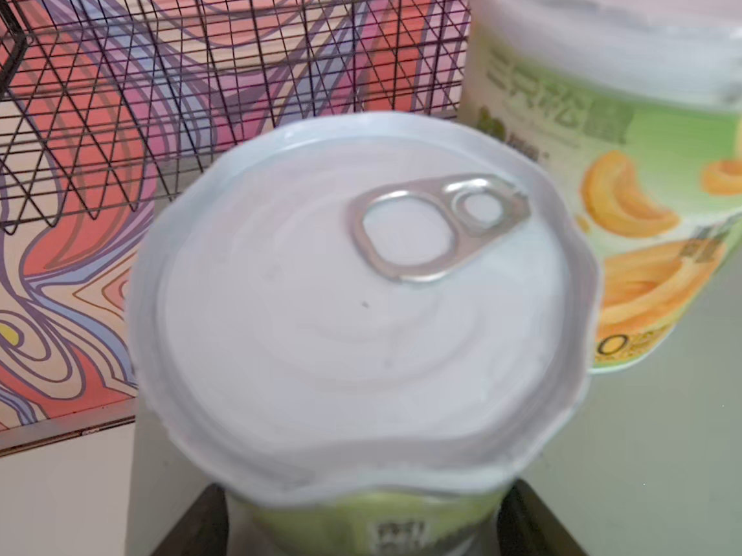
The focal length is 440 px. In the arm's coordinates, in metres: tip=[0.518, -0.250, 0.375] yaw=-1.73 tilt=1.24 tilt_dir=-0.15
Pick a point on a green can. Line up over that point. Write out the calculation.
Green can: pixel (341, 318)
Where the gripper would land: (356, 513)
Offset right in the image ~ -0.001 m
Offset up in the image ~ 0.014 m
Image right, in the arm's axes = (cos(yaw), sin(yaw)) = (cos(-1.73), sin(-1.73)) = (-0.159, -0.987)
Image up, in the arm's axes = (-sin(yaw), cos(yaw)) = (0.987, -0.159)
Move = offset right * image right + offset up * image up = -0.001 * (-0.159, -0.987) + 0.014 * (0.987, -0.159) = (0.014, -0.001) m
Goal = tip + move = (0.518, -0.250) + (0.014, -0.001) = (0.532, -0.251) m
Distance to move = sqrt(0.014**2 + (-0.001)**2) = 0.014 m
Lined up already (within 0.02 m)? 0.014 < 0.02, so yes
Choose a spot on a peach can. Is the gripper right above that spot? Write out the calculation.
Peach can: pixel (678, 116)
Where the gripper would land: (356, 513)
Offset right in the image ~ 0.053 m
Offset up in the image ~ 0.034 m
Image right, in the arm's axes = (cos(yaw), sin(yaw)) = (cos(-1.73), sin(-1.73)) = (-0.159, -0.987)
Image up, in the arm's axes = (-sin(yaw), cos(yaw)) = (0.987, -0.159)
Move = offset right * image right + offset up * image up = 0.053 * (-0.159, -0.987) + 0.034 * (0.987, -0.159) = (0.025, -0.058) m
Goal = tip + move = (0.518, -0.250) + (0.025, -0.058) = (0.543, -0.308) m
Distance to move = sqrt(0.025**2 + (-0.058)**2) = 0.063 m
Lined up (within 0.02 m)? 0.063 >= 0.02, so no
